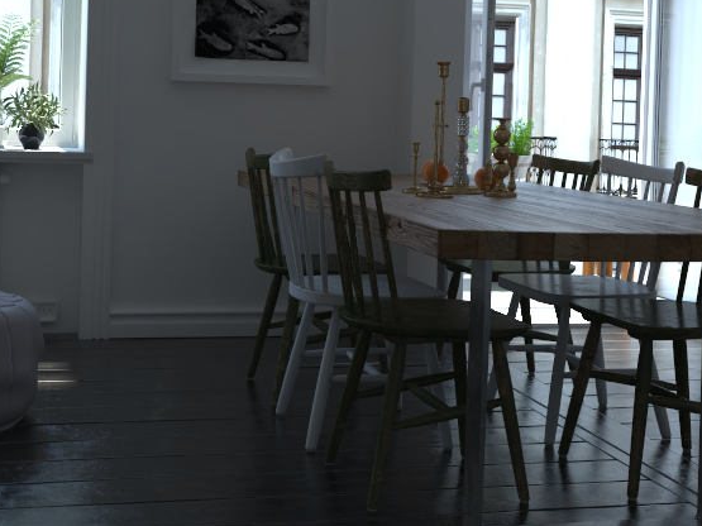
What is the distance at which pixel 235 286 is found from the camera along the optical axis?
15.6 feet

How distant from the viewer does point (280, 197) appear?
10.8 feet

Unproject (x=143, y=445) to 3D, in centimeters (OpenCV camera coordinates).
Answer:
(-59, 51, 319)

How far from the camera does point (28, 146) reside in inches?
179

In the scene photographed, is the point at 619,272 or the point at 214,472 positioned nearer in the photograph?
the point at 214,472

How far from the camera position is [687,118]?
52.1ft

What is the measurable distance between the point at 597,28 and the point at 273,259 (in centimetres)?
1118

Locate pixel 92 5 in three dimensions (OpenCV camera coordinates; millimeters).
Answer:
(-1046, -1041, 4379)

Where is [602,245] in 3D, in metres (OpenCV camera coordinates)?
(0.54, -0.04, 2.48)

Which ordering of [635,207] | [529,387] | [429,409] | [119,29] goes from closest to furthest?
1. [635,207]
2. [429,409]
3. [529,387]
4. [119,29]

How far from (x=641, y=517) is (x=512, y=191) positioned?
1.14 metres

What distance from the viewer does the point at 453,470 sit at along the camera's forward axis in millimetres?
3124

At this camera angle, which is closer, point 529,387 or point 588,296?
point 588,296

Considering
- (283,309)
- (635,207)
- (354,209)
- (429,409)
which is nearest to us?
(354,209)

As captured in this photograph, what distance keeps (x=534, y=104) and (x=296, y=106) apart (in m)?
9.77

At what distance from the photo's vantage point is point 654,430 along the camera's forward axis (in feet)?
11.9

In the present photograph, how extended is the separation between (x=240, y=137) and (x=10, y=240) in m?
1.05

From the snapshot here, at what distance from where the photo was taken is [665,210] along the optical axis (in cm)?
315

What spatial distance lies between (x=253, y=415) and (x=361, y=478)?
2.10 feet

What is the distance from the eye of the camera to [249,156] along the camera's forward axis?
12.2ft

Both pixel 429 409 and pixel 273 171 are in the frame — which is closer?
pixel 273 171

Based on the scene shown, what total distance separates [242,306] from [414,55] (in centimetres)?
129

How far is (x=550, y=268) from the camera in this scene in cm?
394
